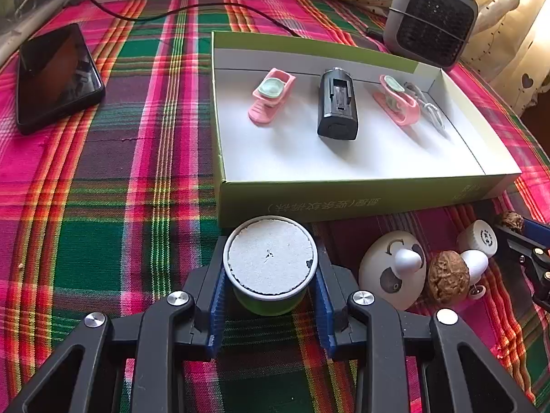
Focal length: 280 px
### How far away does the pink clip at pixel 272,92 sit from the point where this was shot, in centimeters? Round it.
about 17 centimeters

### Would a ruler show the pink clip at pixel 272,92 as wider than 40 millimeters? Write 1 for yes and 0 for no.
0

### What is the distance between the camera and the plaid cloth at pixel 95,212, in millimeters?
about 125 millimeters

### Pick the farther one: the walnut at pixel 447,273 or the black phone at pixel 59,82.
the black phone

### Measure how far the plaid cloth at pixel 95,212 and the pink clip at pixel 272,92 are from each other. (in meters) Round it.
about 0.13 meters

